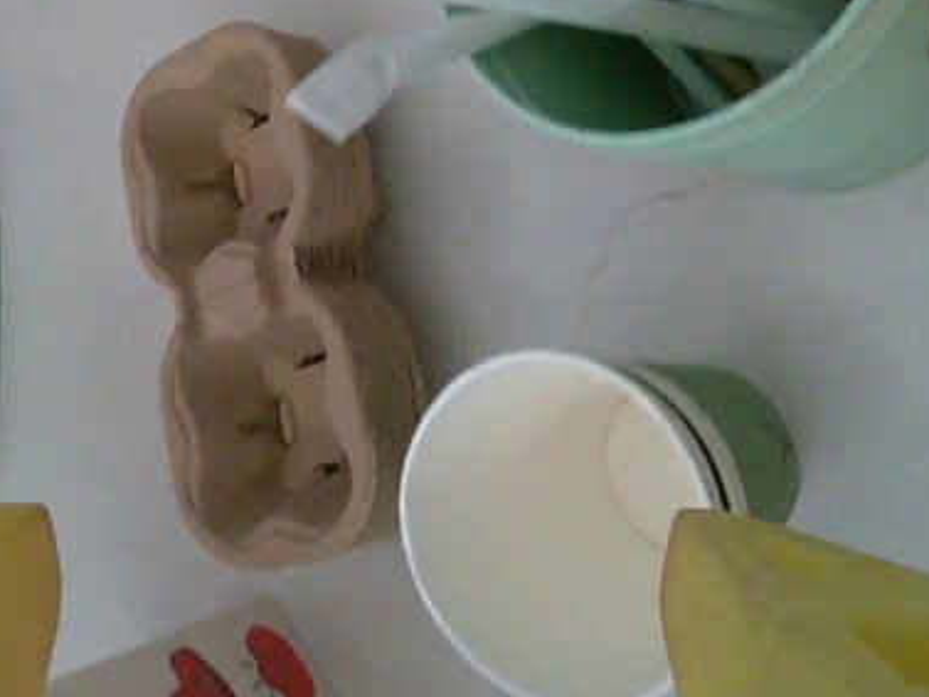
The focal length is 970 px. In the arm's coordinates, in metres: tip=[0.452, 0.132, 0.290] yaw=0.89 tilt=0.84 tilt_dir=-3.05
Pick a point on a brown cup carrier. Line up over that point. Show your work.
Brown cup carrier: pixel (289, 373)
Going straight down, the gripper lands at: (886, 378)
Error right in the image ≈ -0.223 m
Error up in the image ≈ -0.007 m
Image right, in the arm's axes = (cos(yaw), sin(yaw)) = (cos(0.89), sin(0.89)) = (0.629, 0.777)
Image up, in the arm's axes = (-sin(yaw), cos(yaw)) = (-0.777, 0.629)
Move = error right × image right + error up × image up = -0.223 × (0.629, 0.777) + (-0.007) × (-0.777, 0.629) = (-0.135, -0.178) m
Goal = tip + move = (0.452, 0.132) + (-0.135, -0.178) = (0.317, -0.046) m
Distance to move = √((-0.135)² + (-0.178)²) = 0.223 m
Lined up before the move (within 0.02 m)? 0.223 ≥ 0.02, so no
